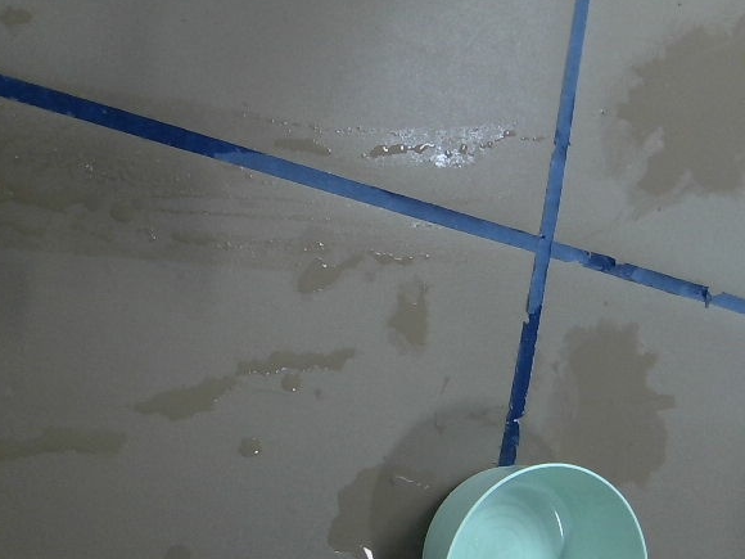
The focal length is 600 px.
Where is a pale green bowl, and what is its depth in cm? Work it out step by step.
Location: (537, 532)
Endpoints: (428, 532), (641, 532)
Size in pixels = 641 - 428 = 213 px
Real size ≈ 10.9 cm
Depth = focal length * real size / size in pixels = 600 * 10.9 / 213 = 30.7 cm
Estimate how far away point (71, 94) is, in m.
0.277
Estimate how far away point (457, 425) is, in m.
0.327
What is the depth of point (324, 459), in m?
0.305
